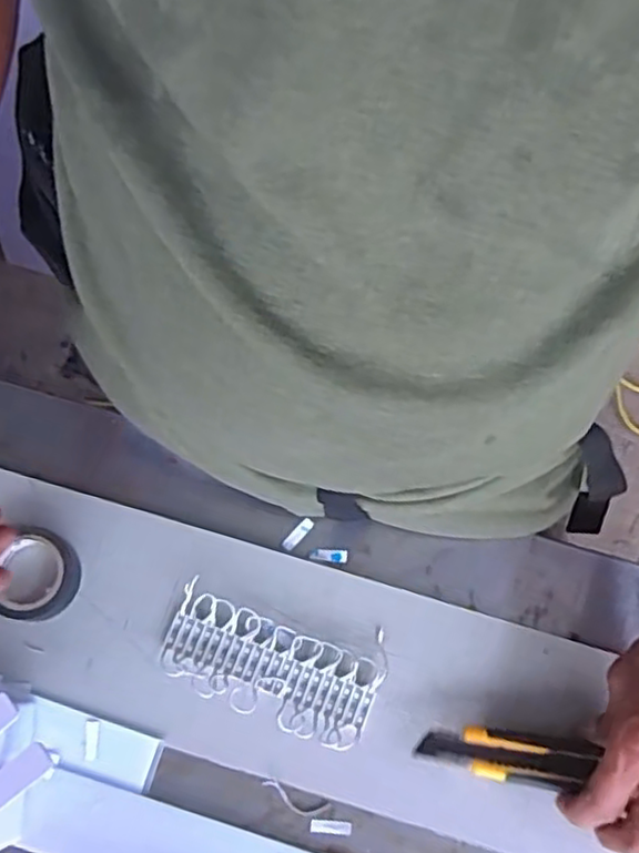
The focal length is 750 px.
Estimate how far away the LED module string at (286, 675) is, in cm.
47.8
